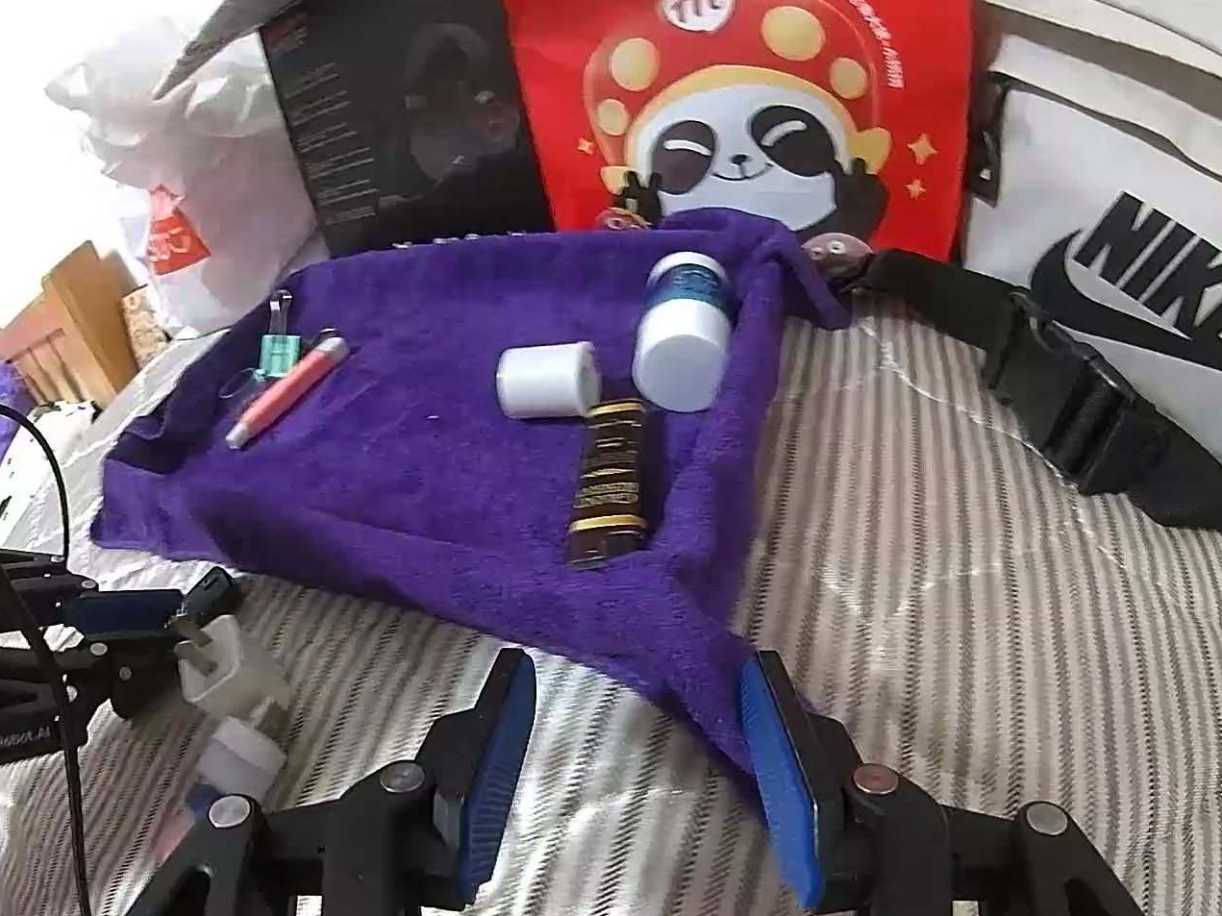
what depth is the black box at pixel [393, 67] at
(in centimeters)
26.4 cm.

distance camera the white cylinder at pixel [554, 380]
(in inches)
8.3 in.

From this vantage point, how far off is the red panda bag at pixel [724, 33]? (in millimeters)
204 mm.

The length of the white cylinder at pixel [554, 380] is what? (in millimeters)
39 mm.

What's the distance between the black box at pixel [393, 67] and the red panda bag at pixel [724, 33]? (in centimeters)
20.7 cm.

